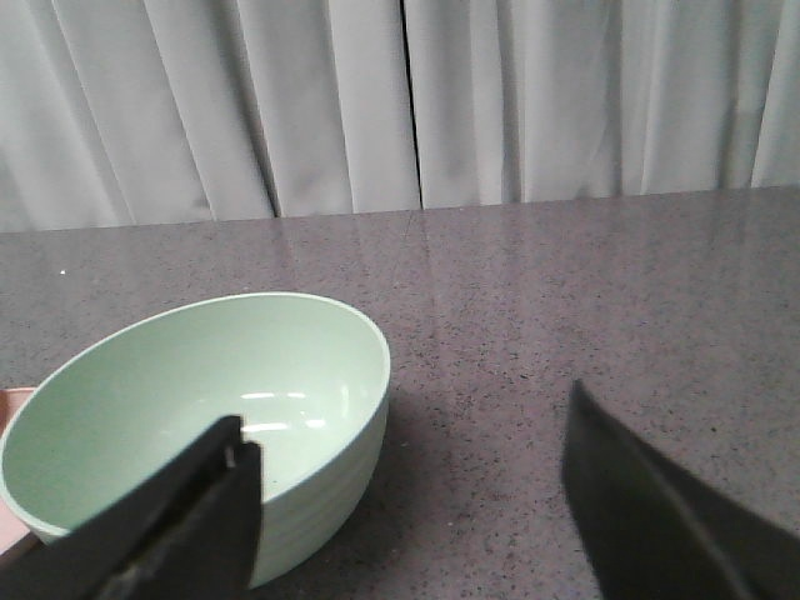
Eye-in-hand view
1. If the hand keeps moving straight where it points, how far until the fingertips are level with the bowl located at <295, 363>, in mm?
269 mm
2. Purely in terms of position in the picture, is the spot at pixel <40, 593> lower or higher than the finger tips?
Lower
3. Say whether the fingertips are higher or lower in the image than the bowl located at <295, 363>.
Lower
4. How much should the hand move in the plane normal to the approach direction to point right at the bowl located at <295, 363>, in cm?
Left 7.2 cm; down 12.2 cm
